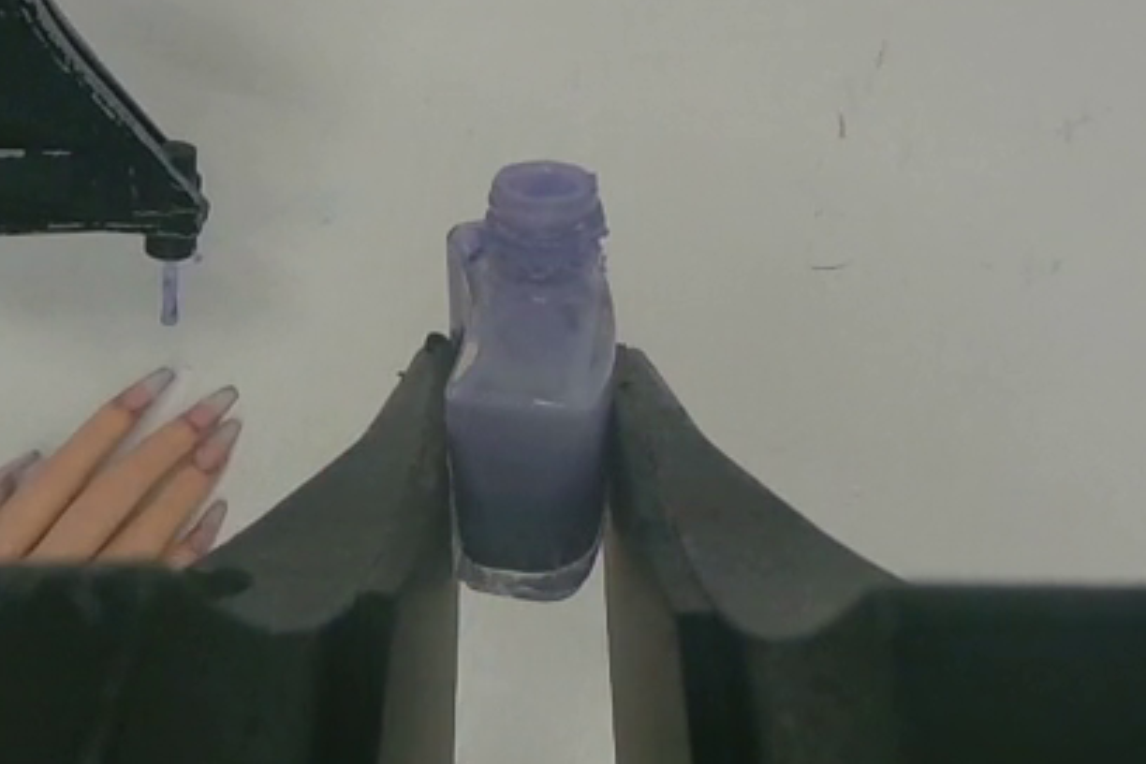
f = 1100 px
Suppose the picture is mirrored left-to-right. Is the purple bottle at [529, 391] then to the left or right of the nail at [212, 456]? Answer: Left
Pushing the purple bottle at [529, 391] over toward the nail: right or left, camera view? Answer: Left
